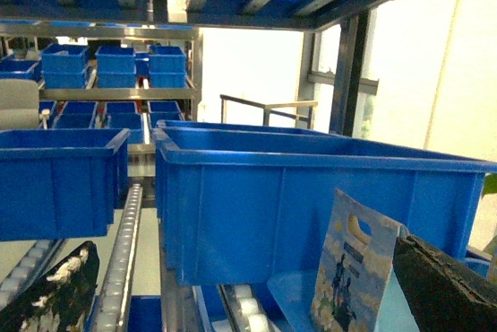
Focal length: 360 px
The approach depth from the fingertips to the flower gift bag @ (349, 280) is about 15.9 cm.
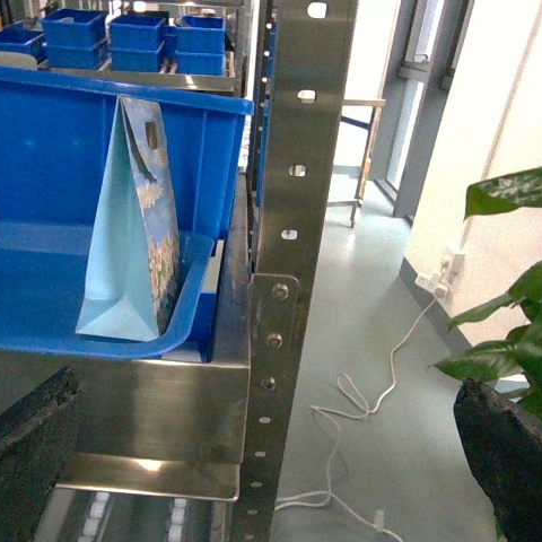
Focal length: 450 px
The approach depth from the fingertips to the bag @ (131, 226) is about 18.2 cm.
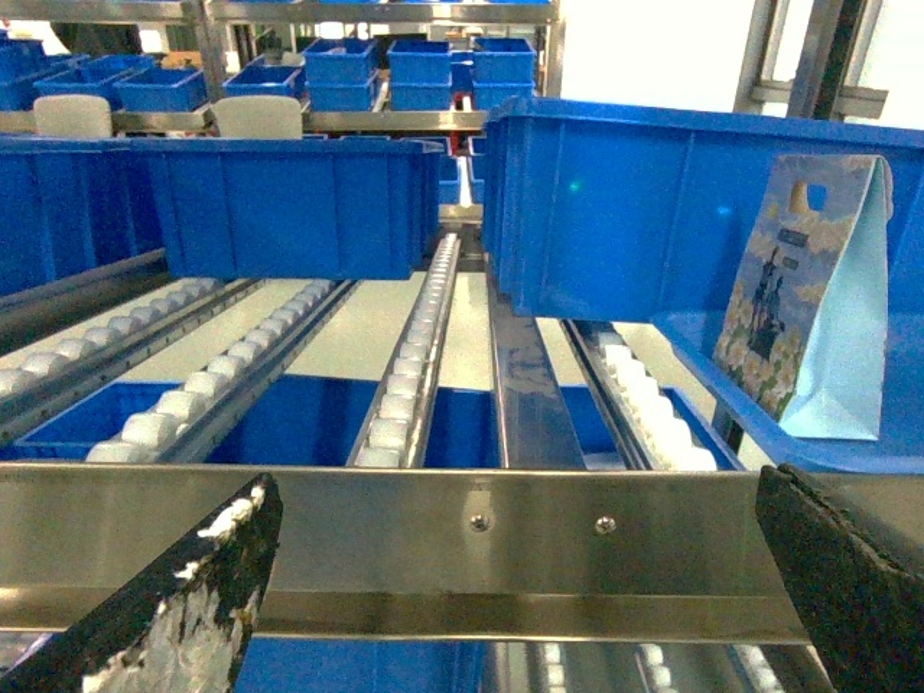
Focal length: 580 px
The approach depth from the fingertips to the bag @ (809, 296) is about 20.9 cm.
